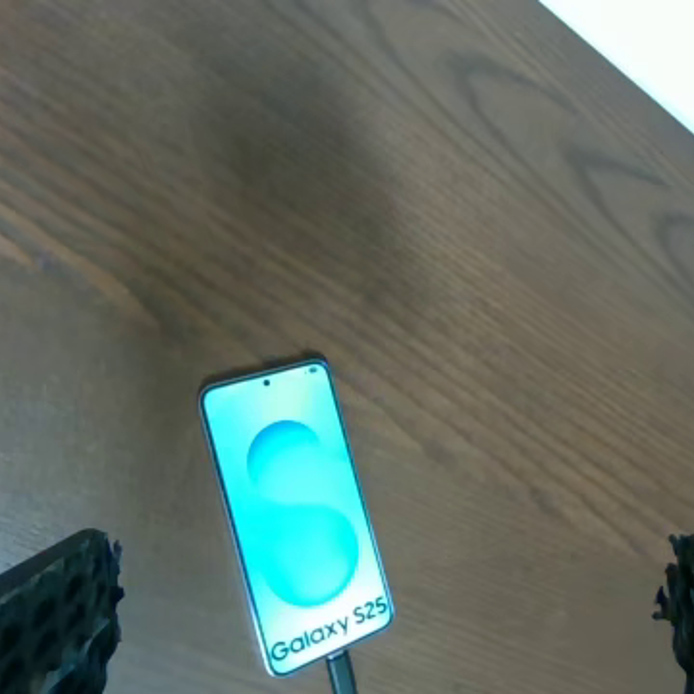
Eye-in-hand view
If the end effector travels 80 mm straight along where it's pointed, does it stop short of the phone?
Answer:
Yes
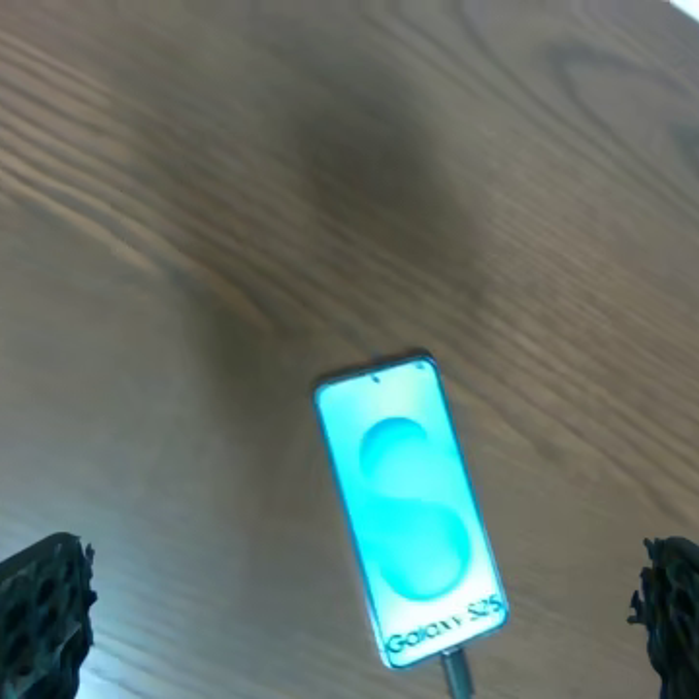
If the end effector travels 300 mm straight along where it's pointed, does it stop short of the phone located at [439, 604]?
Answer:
No
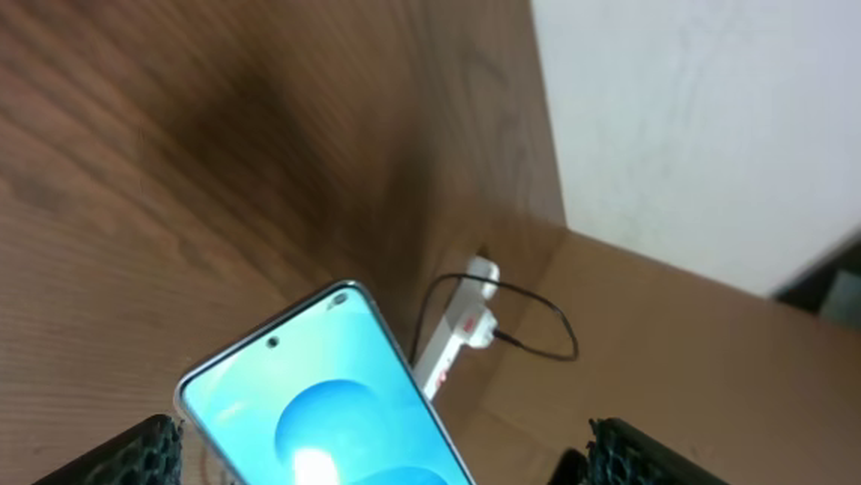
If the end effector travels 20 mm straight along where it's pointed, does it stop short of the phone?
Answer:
Yes
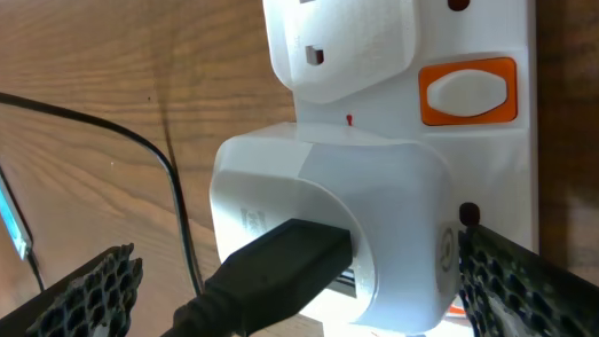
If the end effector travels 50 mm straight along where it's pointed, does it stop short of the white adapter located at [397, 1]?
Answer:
No
